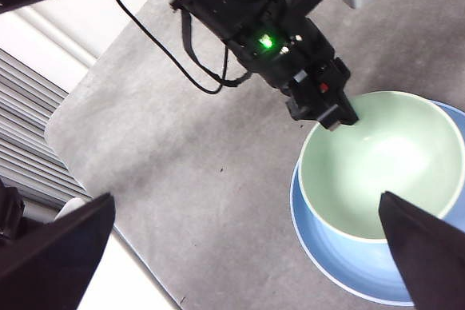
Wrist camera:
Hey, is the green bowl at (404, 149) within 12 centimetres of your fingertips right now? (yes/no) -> no
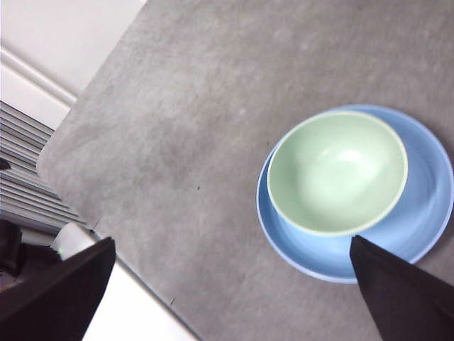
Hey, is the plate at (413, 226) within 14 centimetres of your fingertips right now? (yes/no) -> no
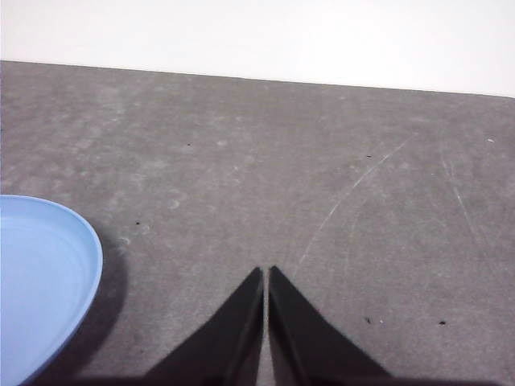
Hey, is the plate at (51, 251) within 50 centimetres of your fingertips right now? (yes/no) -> yes
